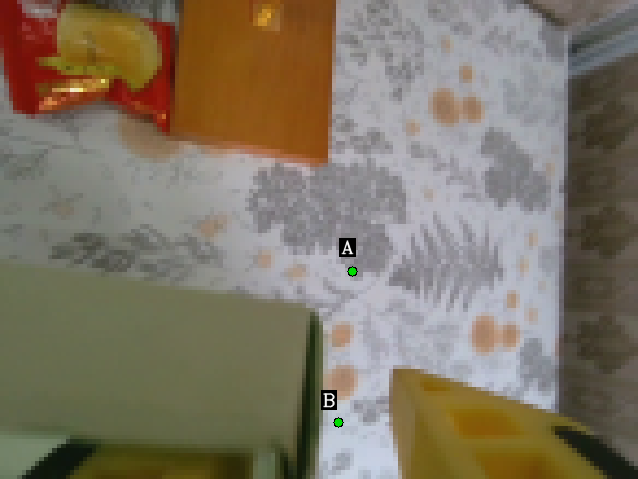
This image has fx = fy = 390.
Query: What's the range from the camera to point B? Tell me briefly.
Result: Maybe 32.2 cm.
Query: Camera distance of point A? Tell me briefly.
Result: About 33.6 cm.
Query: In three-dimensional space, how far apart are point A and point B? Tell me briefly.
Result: 12.5 cm or so.
